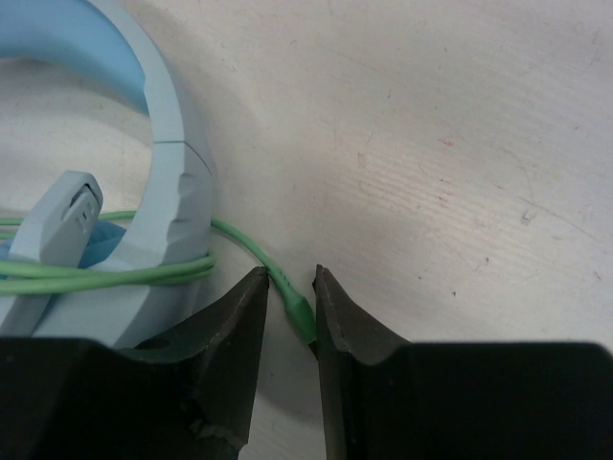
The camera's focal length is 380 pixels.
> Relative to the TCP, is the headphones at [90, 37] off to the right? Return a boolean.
False
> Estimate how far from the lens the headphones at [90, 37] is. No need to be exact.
13 cm.
